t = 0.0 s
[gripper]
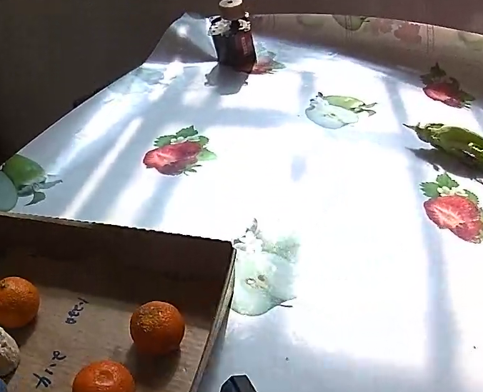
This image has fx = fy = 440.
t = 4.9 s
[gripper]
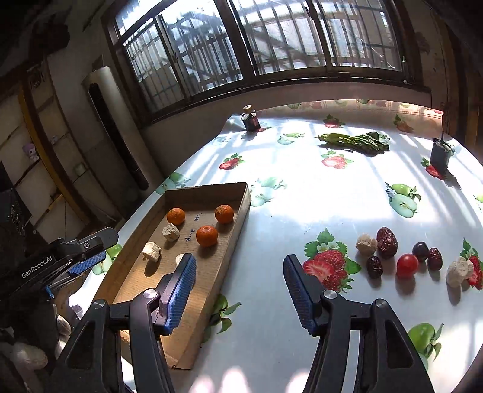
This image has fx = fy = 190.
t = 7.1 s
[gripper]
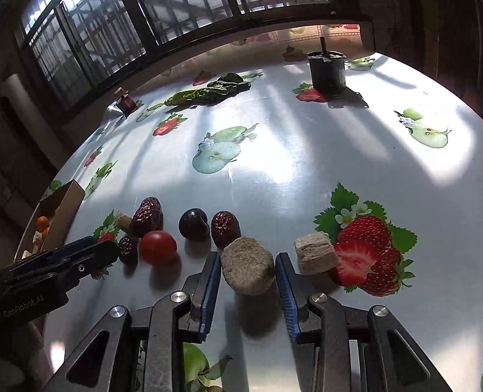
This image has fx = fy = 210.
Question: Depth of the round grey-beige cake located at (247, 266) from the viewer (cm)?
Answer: 10.5

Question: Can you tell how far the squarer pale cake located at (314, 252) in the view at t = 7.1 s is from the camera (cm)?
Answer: 10.8

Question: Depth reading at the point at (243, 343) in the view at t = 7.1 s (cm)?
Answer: 10.4

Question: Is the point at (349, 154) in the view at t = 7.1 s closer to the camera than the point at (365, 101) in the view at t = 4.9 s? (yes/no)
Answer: yes

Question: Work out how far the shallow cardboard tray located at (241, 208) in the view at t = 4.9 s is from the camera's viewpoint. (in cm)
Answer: 27.8

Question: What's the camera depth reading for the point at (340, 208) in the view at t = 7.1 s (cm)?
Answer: 14.4

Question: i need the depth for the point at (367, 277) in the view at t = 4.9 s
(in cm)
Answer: 16.8

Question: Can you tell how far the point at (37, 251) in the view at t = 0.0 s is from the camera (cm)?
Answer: 30.2

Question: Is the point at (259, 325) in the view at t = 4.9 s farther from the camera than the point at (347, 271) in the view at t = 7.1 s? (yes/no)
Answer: yes

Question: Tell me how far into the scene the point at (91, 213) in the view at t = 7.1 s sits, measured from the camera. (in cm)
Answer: 25.4

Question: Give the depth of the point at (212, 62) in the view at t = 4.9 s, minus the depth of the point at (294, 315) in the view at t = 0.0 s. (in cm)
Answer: 90.7

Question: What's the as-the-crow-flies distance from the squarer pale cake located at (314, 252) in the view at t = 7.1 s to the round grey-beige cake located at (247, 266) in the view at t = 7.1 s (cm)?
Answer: 3.8

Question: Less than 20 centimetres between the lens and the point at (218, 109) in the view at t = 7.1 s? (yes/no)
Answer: no

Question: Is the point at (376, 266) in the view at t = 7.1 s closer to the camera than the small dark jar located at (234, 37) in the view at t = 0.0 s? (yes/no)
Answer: yes

